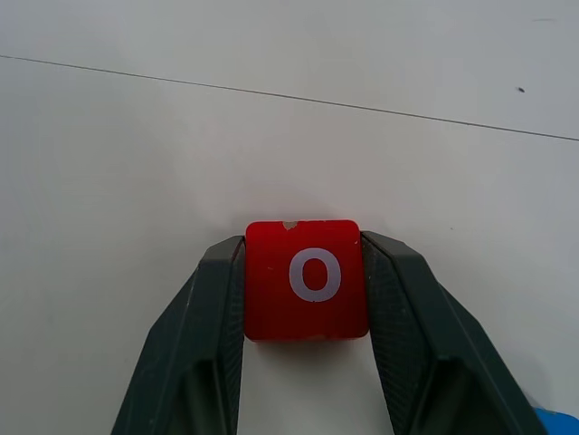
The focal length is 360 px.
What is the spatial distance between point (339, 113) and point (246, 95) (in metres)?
0.035

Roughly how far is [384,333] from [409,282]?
0.016 m

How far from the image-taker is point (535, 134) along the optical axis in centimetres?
13.2

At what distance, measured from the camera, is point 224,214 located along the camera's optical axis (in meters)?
0.113

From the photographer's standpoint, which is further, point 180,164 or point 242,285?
point 180,164

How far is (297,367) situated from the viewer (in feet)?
0.327

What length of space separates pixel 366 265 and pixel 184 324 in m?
0.048

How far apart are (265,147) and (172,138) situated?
0.106ft

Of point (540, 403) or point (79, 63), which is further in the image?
point (79, 63)

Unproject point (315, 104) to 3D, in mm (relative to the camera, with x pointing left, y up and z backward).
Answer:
(-11, 41, -131)

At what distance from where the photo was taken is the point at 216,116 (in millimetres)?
127

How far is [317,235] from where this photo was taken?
0.307 feet

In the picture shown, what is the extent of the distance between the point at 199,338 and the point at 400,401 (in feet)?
0.133

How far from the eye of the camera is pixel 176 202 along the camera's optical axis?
0.372 feet

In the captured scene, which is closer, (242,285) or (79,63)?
(242,285)

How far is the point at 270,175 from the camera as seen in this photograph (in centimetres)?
11.8

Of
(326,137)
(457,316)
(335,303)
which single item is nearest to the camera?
(457,316)

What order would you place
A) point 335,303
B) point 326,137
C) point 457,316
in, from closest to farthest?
point 457,316
point 335,303
point 326,137

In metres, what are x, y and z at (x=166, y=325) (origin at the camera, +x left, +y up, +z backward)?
(0.021, -0.020, -0.065)

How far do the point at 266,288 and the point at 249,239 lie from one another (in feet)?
0.045

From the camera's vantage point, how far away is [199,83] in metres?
0.133

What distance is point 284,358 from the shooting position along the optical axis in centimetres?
10.1

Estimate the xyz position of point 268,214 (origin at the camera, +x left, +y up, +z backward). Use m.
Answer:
(0.005, 0.001, -0.113)
